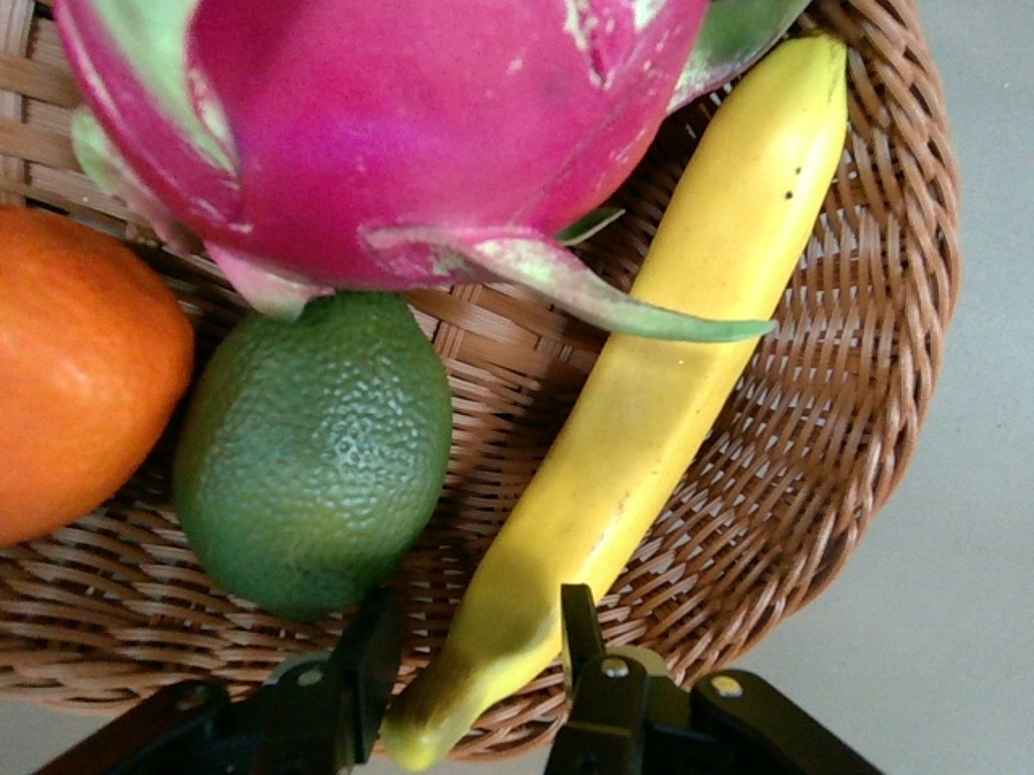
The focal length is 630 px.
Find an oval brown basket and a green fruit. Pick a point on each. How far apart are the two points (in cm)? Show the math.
Oval brown basket: at (113, 614), depth ~ 15.6 cm
Green fruit: at (314, 451), depth ~ 13.7 cm
Offset across the image ~ 7.2 cm
Depth offset = 15.6 - 13.7 = 1.9 cm
Straight-line distance = sqrt(offset across the image**2 + depth offset**2) = sqrt(7.2**2 + 1.9**2) = 7.4 cm
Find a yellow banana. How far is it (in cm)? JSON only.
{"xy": [731, 241], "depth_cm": 15.4}
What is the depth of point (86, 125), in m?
0.118
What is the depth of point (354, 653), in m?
0.125
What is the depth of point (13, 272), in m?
0.112
